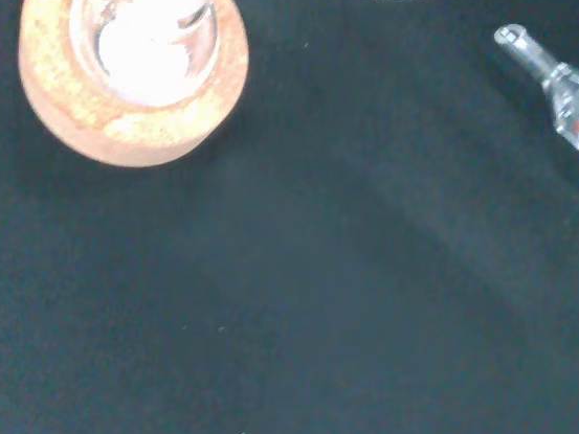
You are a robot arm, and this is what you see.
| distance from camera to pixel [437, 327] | 11.7 in |
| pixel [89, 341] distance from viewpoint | 9.2 in |
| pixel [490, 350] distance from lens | 12.1 in |
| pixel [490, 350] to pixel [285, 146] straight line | 5.5 in |
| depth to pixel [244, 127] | 10.7 in |
